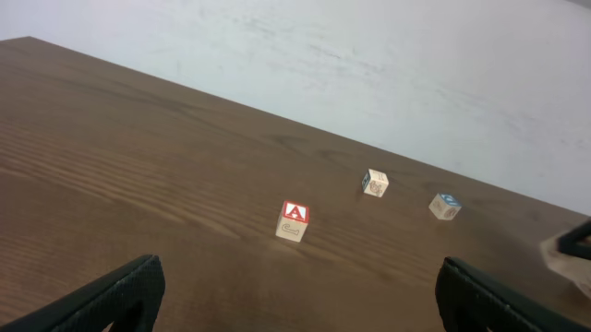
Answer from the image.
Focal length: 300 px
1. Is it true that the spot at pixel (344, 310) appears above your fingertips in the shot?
No.
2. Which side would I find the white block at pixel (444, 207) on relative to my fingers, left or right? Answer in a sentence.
Relative to the gripper, the white block at pixel (444, 207) is on the right.
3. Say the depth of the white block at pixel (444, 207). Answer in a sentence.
The distance from the camera to the white block at pixel (444, 207) is 0.464 m.
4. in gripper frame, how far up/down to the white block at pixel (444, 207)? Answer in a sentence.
The up/down offset of the white block at pixel (444, 207) from the tool axis, in the end effector's frame, is 0.190 m down.
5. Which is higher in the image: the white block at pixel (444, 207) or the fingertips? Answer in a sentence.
In the image, the white block at pixel (444, 207) appears higher than the fingertips.
